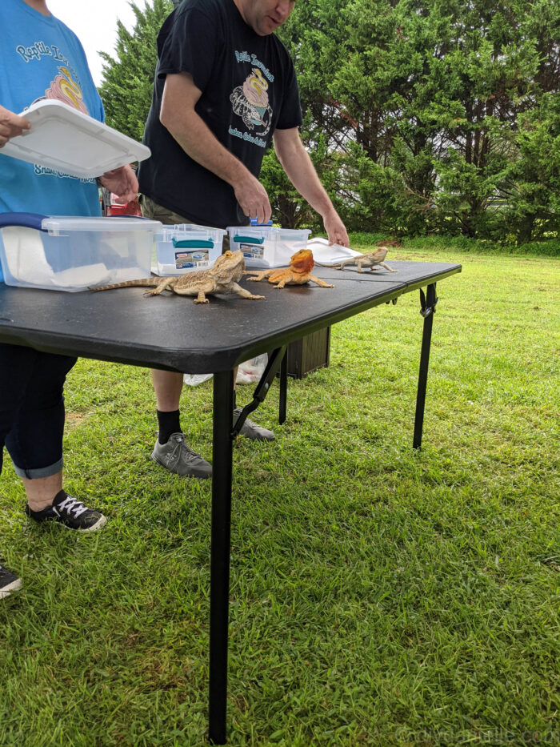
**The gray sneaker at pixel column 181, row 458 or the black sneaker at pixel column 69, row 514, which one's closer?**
The black sneaker

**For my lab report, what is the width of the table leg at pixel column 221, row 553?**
About 0.03 meters

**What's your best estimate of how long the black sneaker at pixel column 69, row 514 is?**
About 0.27 meters

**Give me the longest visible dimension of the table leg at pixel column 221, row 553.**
About 0.78 meters

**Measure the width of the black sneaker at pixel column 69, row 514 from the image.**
About 0.10 meters

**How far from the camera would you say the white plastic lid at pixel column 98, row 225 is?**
About 1.67 meters

